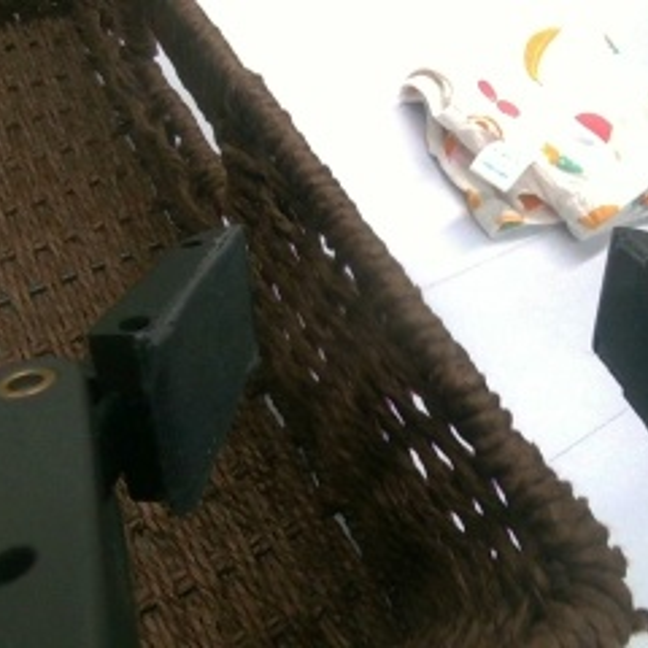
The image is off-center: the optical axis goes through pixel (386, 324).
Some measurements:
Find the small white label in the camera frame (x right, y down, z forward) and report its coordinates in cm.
(5.4, -7.5, 27.0)
